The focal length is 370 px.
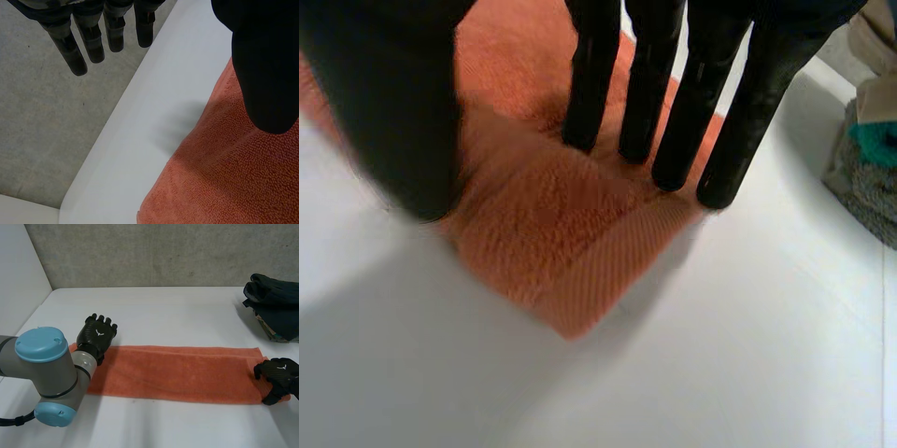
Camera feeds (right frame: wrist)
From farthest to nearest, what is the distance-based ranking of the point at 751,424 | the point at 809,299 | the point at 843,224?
the point at 843,224 → the point at 809,299 → the point at 751,424

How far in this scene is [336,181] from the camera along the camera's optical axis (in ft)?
0.390

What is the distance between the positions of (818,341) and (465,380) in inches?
6.23

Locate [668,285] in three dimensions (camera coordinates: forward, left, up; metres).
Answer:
(0.153, -0.031, -0.027)

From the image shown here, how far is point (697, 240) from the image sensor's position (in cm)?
17.7

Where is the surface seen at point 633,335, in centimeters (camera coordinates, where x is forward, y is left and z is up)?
(13.3, -1.4, -4.2)

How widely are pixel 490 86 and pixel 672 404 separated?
15.9 centimetres

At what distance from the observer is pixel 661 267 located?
15.6 cm

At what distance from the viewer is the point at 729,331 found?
0.153 meters

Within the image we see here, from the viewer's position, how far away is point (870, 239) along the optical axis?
0.259 m

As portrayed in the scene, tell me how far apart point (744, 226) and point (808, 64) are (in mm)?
458

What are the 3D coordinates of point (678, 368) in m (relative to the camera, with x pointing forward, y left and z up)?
(0.133, -0.031, -0.054)

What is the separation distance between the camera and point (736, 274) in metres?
0.176

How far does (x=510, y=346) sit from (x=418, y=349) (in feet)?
0.086

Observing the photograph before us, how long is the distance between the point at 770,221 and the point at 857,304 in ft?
0.214

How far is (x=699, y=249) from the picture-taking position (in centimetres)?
17.4

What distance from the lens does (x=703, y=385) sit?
0.134 metres

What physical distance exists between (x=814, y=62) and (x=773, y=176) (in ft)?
1.406

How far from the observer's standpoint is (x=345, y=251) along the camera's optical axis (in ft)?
0.353

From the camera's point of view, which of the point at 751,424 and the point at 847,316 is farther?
the point at 847,316

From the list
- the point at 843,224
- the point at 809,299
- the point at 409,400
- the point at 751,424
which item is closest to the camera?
the point at 409,400

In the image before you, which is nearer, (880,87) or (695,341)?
(695,341)

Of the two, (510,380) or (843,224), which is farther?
(843,224)
